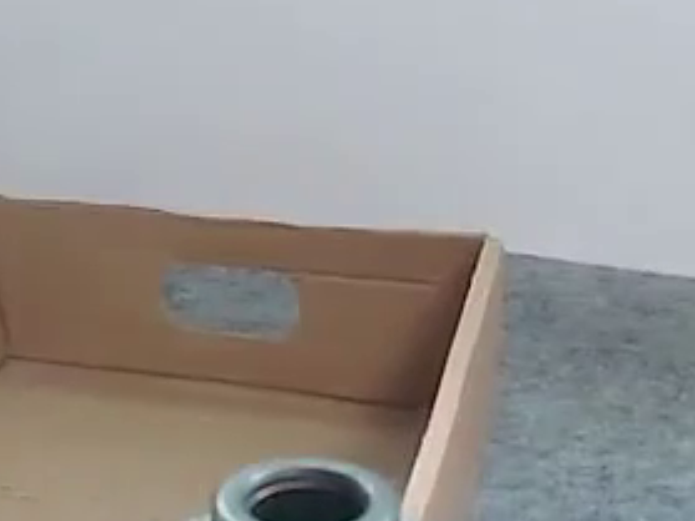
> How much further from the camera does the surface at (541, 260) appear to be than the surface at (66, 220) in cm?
6.7 centimetres
